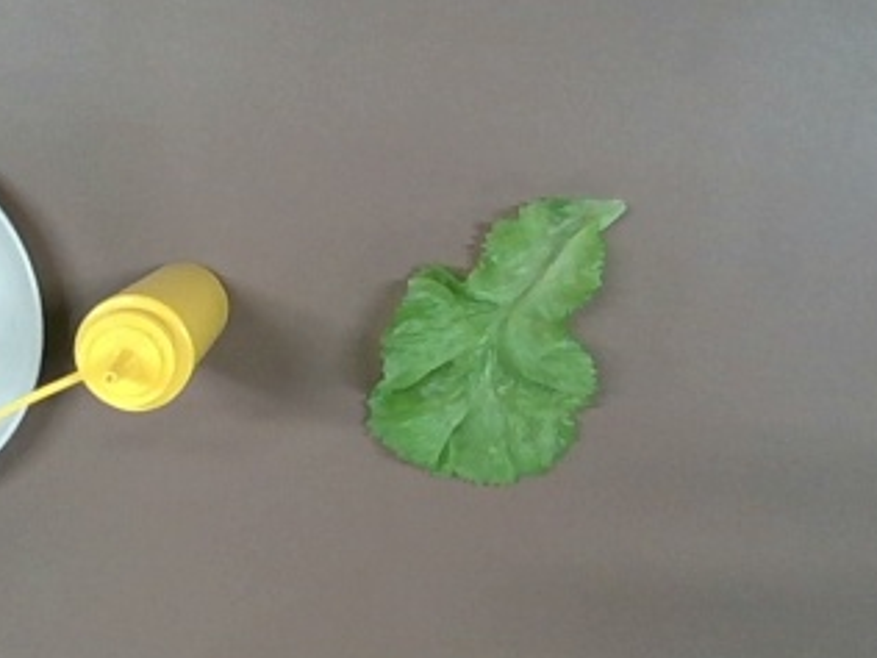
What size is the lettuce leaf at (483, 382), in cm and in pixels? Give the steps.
Actual size ~ 14.0 cm
Edges: (469, 478), (510, 218)
Size in pixels = sqrt((510 - 469)**2 + (478 - 218)**2) = 263 px
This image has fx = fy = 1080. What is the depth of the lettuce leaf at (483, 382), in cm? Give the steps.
Depth = focal length * actual size / size in pixels = 1080 * 14.0 / 263 = 57.5 cm
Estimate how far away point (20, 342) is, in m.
0.562
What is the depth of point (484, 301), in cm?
55.4
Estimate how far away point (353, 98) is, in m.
0.547
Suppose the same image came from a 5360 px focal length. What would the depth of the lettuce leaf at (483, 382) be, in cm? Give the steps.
Depth = focal length * actual size / size in pixels = 5360 * 14.0 / 263 = 285.3 cm
